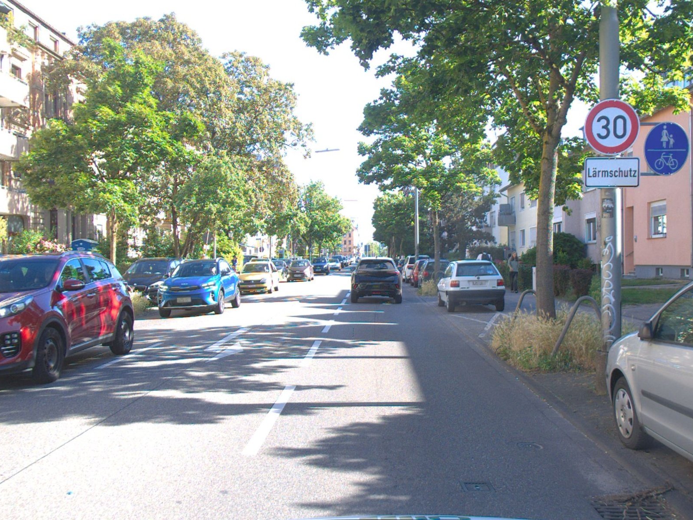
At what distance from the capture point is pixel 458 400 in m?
7.72

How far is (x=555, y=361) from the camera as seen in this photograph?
30.8 ft

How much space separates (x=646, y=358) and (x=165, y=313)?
656 inches

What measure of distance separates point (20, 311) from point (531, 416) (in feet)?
20.5

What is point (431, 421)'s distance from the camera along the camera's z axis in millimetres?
6583

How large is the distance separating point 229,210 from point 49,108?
16467mm

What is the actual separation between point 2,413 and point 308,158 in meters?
39.4

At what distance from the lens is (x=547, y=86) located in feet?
40.2

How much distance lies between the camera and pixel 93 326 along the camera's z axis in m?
10.5

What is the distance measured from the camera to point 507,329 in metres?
11.7

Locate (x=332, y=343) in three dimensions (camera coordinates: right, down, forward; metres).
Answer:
(-0.25, 1.41, 12.39)

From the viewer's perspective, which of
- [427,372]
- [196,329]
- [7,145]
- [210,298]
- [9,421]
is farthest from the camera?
[7,145]

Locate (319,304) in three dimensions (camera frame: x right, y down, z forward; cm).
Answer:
(-85, 137, 2247)

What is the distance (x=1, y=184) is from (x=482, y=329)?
102 ft

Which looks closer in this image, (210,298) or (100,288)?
(100,288)

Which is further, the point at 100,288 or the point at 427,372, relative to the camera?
the point at 100,288

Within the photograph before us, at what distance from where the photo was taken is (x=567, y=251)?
42960 mm

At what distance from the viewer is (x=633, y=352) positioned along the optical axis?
5589mm

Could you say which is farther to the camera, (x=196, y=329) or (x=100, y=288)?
(x=196, y=329)

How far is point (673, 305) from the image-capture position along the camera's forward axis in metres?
5.03

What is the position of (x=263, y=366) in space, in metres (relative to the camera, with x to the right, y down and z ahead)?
(-1.15, 1.42, 9.88)

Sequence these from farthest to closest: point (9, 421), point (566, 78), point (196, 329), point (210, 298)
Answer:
point (210, 298) > point (196, 329) > point (566, 78) > point (9, 421)

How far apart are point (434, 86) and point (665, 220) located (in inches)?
899
